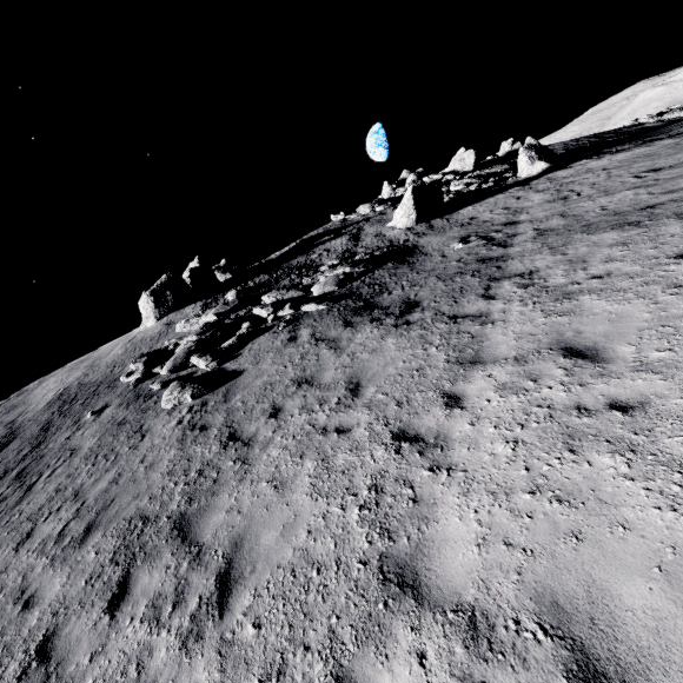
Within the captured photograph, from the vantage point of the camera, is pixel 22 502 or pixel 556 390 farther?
pixel 22 502

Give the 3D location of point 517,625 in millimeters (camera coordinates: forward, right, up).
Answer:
(3010, 1384, -2242)

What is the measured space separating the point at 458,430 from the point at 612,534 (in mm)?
2339

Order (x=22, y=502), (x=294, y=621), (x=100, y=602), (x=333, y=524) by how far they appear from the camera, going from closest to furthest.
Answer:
(x=294, y=621), (x=333, y=524), (x=100, y=602), (x=22, y=502)

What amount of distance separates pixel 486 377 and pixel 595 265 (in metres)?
4.01

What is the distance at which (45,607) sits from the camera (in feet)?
19.2

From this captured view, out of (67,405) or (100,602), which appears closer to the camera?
(100,602)

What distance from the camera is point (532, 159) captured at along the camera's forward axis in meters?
23.7

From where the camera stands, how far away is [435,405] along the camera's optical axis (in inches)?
246

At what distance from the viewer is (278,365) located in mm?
10877

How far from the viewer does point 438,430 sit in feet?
18.6

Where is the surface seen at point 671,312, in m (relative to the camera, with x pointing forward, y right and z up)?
(5.41, 4.64, 0.41)

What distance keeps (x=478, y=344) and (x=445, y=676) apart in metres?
5.49

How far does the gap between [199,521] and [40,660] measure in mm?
2463

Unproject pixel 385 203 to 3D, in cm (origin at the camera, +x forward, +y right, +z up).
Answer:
(2764, 320, 1013)

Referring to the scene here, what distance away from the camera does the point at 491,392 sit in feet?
19.2

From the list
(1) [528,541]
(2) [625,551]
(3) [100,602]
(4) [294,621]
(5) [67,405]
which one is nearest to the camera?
(2) [625,551]

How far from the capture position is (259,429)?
8.15 m

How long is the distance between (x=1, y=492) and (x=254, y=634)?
423 inches

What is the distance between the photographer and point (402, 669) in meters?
3.17

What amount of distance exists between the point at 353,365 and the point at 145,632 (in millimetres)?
5988

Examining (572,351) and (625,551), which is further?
(572,351)

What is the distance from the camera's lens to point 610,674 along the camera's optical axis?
2.51 metres
